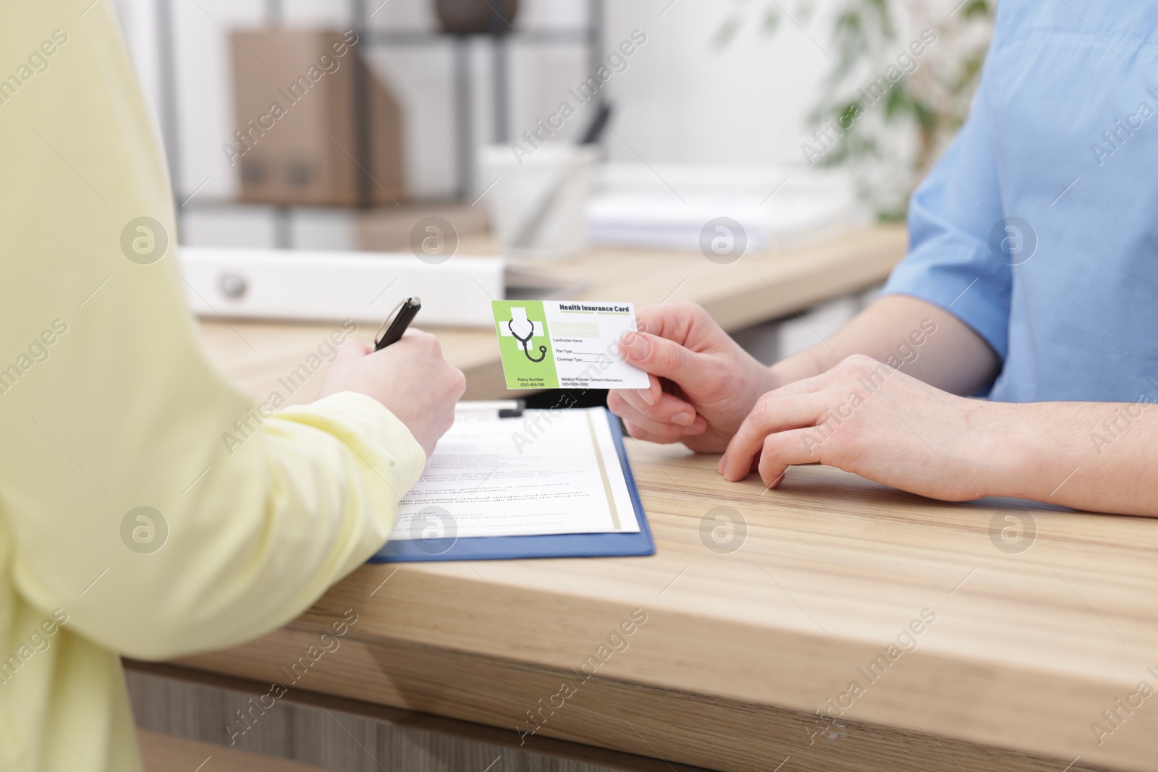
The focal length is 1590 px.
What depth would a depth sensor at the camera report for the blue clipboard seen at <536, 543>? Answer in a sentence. The distance from the camera to the blue clipboard seen at <536, 543> comes out to 1.16 meters.
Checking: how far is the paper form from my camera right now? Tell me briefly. The paper form sits 1.29 meters from the camera.
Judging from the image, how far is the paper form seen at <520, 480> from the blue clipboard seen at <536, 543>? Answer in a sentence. Measured point to point, the paper form seen at <520, 480> and the blue clipboard seen at <536, 543> are 0.14 meters apart.
